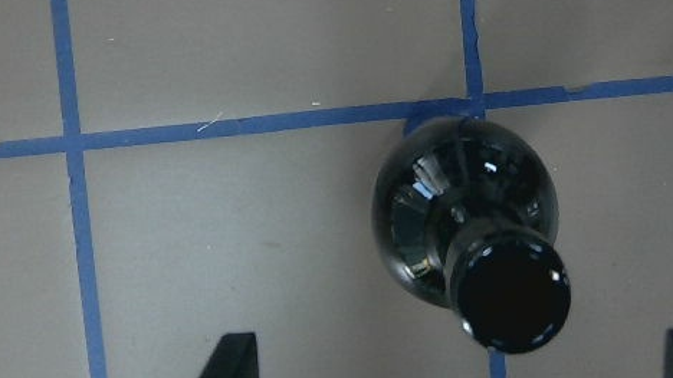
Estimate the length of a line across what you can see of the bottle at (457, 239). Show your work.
True size ≈ 6.9 cm
Opposite edges: (380, 251), (557, 224)
Size in pixels = √((557 − 380)² + (251 − 224)²) = 179 px
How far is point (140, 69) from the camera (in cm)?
39.6
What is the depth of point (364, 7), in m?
0.40
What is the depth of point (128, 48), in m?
0.40
